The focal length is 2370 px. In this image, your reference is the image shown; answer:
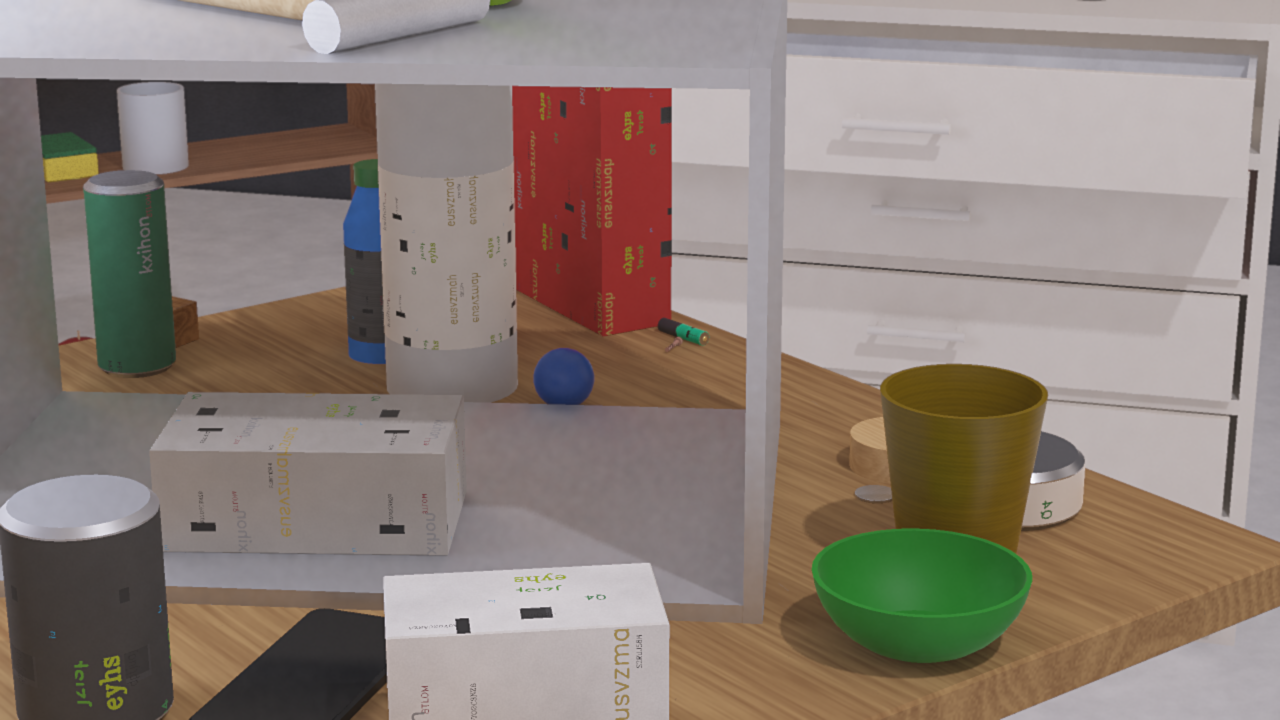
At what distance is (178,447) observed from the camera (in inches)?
50.55

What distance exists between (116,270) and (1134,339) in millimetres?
1384

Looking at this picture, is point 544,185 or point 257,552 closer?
point 257,552

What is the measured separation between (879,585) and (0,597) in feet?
1.541

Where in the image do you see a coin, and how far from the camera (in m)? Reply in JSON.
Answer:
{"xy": [874, 494], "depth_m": 1.401}

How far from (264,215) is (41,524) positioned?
11.455 ft

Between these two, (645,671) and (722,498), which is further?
(722,498)

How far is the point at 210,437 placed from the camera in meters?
1.298

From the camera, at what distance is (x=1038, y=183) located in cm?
241.3

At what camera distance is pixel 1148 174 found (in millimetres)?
2380

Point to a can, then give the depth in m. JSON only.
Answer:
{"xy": [130, 273], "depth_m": 1.582}

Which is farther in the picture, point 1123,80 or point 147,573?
point 1123,80

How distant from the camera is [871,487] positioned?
55.57 inches

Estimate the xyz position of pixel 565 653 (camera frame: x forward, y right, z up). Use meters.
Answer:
(1.055, -0.033, -0.131)

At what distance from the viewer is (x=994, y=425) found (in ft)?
4.068

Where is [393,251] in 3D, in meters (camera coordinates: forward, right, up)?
(1.533, -0.160, 0.070)

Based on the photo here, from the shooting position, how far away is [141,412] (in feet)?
4.971

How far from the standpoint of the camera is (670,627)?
1.232m

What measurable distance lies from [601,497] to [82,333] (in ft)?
8.588
